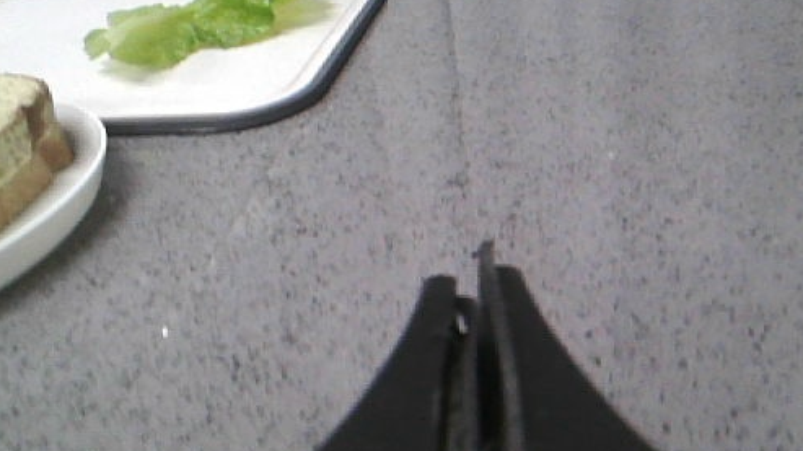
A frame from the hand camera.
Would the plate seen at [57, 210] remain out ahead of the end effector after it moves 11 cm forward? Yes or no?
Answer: yes
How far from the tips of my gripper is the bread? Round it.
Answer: 27 cm
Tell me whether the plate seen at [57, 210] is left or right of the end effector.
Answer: left
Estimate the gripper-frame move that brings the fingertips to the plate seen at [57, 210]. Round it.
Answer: left 15 cm, down 6 cm, forward 16 cm
